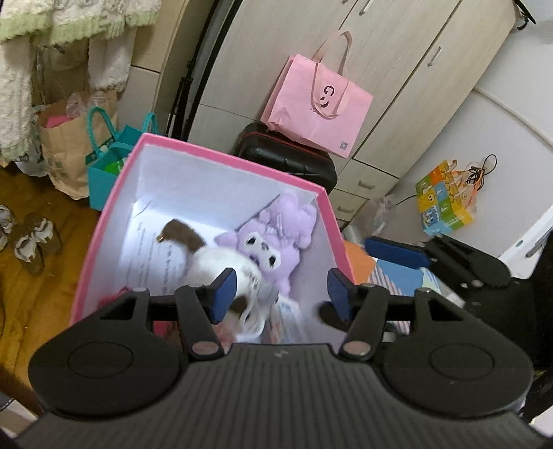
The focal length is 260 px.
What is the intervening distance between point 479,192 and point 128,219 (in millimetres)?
1113

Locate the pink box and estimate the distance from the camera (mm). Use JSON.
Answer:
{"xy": [221, 157], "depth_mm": 247}

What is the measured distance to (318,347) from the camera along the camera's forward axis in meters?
0.06

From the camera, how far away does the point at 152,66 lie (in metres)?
0.79

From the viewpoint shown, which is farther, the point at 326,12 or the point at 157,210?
the point at 326,12

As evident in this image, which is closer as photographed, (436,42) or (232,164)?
(232,164)

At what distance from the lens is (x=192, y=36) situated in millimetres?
821

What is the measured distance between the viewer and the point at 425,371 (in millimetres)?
46

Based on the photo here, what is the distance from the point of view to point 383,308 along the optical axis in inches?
3.18

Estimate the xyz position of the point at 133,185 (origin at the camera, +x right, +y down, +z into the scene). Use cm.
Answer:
(-14.7, -2.8, 23.2)

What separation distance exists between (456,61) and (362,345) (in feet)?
3.98

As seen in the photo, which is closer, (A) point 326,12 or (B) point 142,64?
(A) point 326,12

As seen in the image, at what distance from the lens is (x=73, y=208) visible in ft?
2.74

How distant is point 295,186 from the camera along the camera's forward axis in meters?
0.28

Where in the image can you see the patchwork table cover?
[384,266]

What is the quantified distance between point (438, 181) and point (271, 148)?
0.69m

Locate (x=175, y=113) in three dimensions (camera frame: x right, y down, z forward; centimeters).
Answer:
(-47.8, -45.8, 105.9)

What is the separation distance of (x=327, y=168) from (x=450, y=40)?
778mm

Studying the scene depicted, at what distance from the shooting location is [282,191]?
28.6 cm
